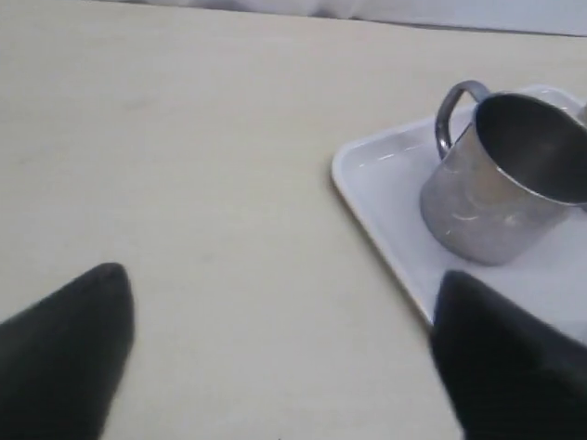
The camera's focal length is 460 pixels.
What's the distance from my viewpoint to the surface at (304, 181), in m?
approximately 0.314 meters
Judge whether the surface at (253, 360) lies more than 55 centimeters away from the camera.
nope
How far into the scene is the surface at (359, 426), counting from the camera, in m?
approximately 0.240 meters
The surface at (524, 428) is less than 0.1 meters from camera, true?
yep
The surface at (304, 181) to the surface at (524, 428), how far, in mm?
approximately 244 millimeters
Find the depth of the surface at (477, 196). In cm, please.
approximately 26.0 centimeters
